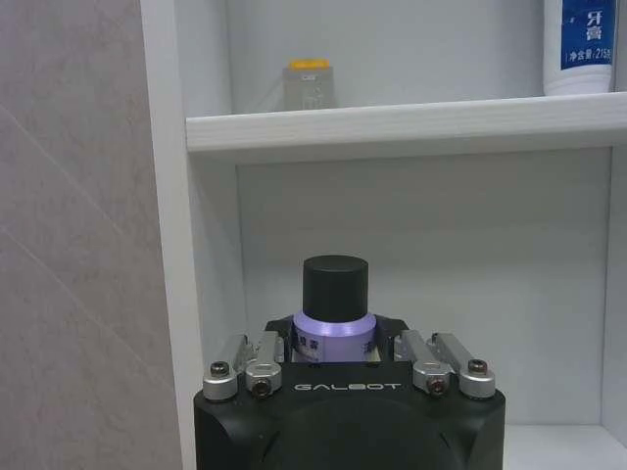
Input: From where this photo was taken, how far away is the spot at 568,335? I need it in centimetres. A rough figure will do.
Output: 29 centimetres
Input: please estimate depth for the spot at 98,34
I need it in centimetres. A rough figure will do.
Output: 29 centimetres
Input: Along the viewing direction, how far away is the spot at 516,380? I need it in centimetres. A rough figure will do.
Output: 29 centimetres
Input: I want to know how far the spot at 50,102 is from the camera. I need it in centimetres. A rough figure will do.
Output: 30 centimetres
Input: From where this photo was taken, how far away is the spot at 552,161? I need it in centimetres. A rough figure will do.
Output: 27 centimetres
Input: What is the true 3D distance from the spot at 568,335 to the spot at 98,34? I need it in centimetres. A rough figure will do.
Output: 42 centimetres
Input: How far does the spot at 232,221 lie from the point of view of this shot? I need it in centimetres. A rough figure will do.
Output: 27 centimetres
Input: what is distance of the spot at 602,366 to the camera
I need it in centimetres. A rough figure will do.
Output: 28 centimetres
